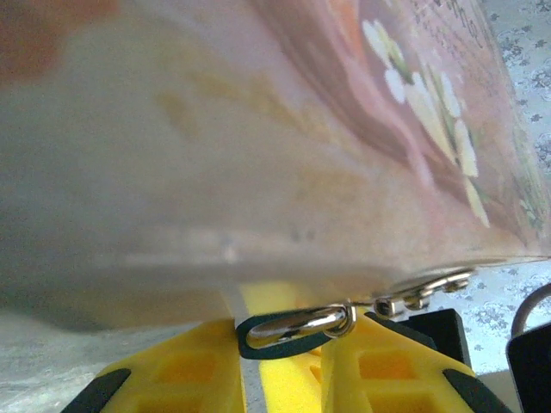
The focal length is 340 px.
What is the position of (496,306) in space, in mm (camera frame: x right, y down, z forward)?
(380, 175, 586)

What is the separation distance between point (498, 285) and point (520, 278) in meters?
0.036

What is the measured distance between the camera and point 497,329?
0.588 meters

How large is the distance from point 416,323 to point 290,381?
0.284 ft

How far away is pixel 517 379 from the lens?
127 mm

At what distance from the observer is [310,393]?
10.4 cm

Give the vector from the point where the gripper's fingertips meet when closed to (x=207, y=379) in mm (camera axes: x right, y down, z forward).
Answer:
(-14, -4, -33)

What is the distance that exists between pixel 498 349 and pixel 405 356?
0.668 meters

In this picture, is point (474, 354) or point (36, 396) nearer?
point (36, 396)

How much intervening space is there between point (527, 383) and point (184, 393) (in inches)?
5.22

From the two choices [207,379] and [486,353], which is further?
[486,353]

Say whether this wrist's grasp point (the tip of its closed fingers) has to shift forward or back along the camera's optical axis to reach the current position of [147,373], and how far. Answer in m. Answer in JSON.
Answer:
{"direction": "back", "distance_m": 0.028}

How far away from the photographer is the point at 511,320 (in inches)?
22.54

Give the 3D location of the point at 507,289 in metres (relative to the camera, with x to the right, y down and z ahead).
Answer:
(0.391, 0.142, 0.574)

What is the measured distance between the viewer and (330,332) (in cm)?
7.8

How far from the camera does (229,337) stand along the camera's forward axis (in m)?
0.078

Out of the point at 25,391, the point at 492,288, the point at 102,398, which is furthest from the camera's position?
the point at 492,288

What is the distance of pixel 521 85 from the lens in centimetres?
54.9

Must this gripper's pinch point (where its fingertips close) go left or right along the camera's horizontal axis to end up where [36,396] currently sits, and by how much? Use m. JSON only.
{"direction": "left", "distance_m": 0.097}

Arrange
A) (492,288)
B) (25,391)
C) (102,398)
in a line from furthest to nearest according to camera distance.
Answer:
(492,288) > (25,391) > (102,398)

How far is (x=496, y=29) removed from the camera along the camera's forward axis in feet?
1.847

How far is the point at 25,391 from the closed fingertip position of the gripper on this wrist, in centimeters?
11.2

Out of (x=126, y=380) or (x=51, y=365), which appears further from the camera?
(x=51, y=365)

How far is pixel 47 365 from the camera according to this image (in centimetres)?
13.4

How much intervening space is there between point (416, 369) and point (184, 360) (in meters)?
0.048

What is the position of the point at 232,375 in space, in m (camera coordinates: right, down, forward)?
(-0.010, 0.037, 0.075)

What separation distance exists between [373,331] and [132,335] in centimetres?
12.9
